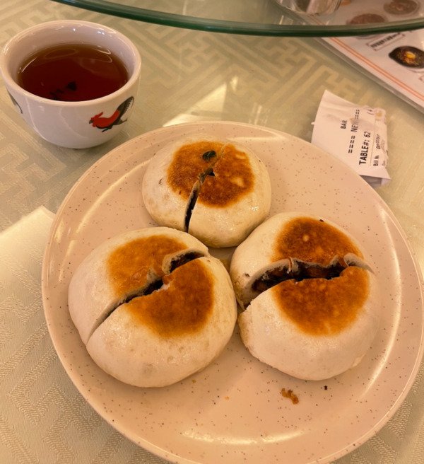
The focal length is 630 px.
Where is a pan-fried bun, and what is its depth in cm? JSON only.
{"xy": [152, 306], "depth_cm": 28.8}
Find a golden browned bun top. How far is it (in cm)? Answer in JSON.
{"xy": [320, 292], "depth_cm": 30.0}
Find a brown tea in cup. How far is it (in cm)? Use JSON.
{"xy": [72, 73], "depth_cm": 36.6}
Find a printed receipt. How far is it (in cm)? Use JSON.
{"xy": [353, 136], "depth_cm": 40.6}
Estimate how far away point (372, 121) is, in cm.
41.8
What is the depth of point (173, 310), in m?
0.289
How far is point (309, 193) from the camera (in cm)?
36.3
